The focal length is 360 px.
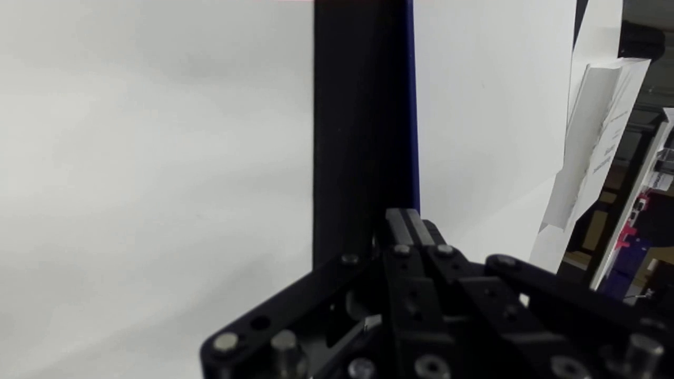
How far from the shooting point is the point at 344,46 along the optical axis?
0.573 ft

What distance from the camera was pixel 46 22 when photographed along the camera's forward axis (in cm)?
10.1

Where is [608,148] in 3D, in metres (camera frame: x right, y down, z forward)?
(0.428, -0.063, 0.556)

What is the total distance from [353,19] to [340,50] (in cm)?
1.5

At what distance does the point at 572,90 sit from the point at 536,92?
0.209m

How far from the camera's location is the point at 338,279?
113mm

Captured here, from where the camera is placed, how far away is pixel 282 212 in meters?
0.185

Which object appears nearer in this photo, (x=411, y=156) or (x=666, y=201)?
(x=411, y=156)

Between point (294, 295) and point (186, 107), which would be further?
point (186, 107)

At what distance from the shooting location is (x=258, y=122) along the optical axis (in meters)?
0.158

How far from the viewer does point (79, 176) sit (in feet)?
0.389

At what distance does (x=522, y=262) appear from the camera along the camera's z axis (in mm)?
122

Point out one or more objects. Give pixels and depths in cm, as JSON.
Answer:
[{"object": "white cover", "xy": [489, 95], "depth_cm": 24.7}, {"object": "black mat", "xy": [357, 116], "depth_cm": 19.7}]

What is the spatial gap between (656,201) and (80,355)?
3.189 metres

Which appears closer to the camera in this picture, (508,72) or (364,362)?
(364,362)

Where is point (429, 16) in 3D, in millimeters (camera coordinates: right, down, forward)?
(53, -93, 194)

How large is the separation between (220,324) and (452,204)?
16.0 cm

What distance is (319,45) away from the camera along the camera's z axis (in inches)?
6.47
